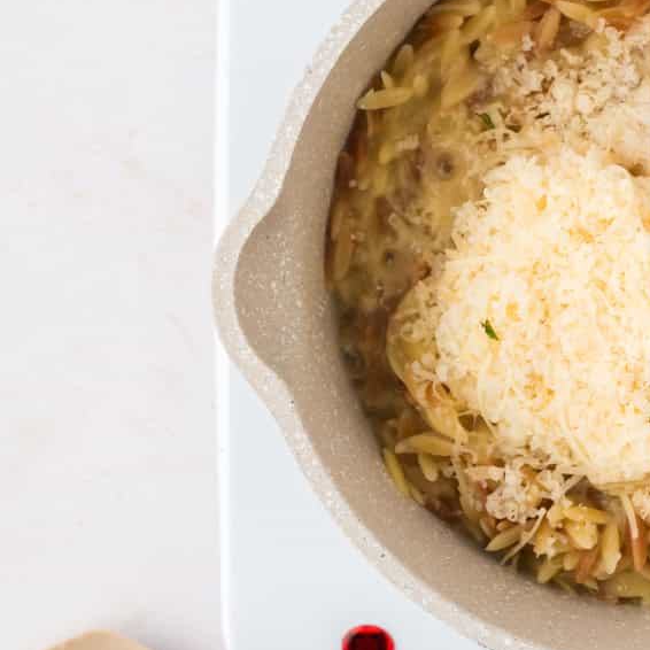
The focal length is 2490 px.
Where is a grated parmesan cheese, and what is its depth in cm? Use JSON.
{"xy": [604, 298], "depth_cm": 53.5}
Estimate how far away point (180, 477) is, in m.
0.698
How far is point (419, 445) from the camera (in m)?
0.552
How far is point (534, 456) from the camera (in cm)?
54.6
